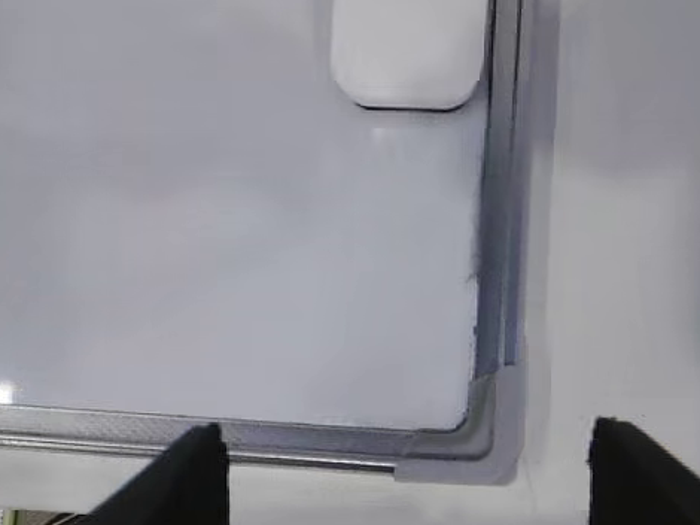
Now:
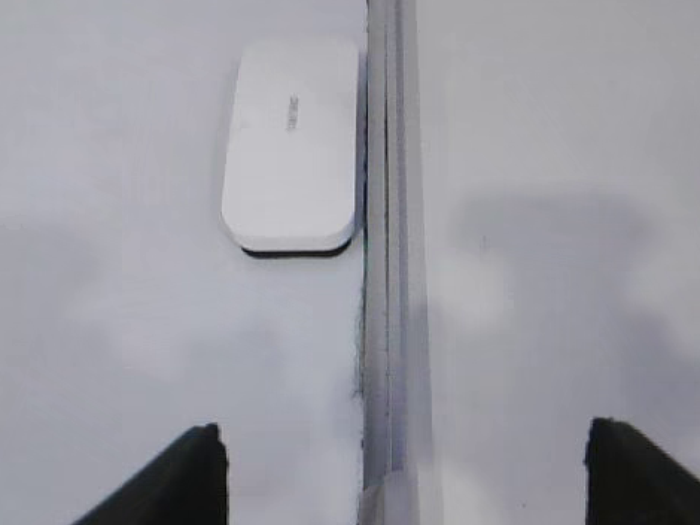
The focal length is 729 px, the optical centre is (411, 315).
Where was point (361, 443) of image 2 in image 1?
[473, 329]
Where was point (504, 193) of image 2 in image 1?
[656, 25]
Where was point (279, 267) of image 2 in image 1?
[392, 123]
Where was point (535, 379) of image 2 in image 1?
[660, 266]
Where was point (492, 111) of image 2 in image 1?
out of view
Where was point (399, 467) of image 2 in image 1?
[511, 362]
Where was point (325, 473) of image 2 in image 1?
[437, 357]
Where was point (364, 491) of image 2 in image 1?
[475, 380]
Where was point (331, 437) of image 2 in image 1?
[444, 322]
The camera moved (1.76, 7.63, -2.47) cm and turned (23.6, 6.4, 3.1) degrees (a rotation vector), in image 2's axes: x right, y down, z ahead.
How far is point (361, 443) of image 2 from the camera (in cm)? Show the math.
Match in image 1: (473, 329)
Lens distortion: small
Corrected for the turn = (473, 329) rotated by (-23.6, -6.4, -3.1) degrees = (402, 648)
Shift in y = 648 - 443 = 205 px
Pixels from centre = 648 - 315 = 333 px
Depth = (focal length × move down - pixels from centre × move ahead) / shift = (729 × 7.63 - 333 × (-2.47)) / 205 = (5562.27 - (-822.51)) / 205 = 6384.78 / 205 = 31.1 cm
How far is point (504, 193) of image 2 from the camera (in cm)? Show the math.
Match in image 1: (656, 25)
Lens distortion: small
Corrected for the turn = (656, 25) rotated by (-23.6, -6.4, -3.1) degrees = (547, 334)
Shift in y = 334 - 193 = 141 px
Pixels from centre = 334 - 315 = 19 px
Depth = (focal length × move down - pixels from centre × move ahead) / shift = (729 × 7.63 - 19 × (-2.47)) / 141 = (5562.27 - (-46.93)) / 141 = 5609.2 / 141 = 39.8 cm
